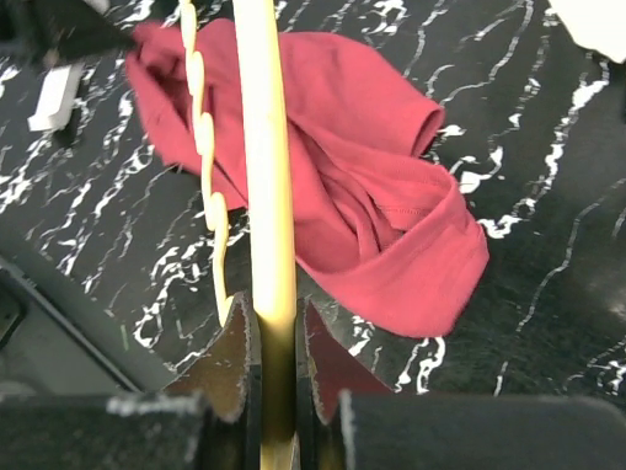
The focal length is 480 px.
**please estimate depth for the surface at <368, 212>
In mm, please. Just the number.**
370

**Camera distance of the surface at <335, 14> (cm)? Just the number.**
47.5

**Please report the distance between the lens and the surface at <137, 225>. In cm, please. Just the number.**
45.4

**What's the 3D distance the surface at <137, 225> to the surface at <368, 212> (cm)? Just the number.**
22.7

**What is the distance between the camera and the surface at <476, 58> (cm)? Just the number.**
41.1

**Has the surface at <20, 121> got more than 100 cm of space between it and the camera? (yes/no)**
No

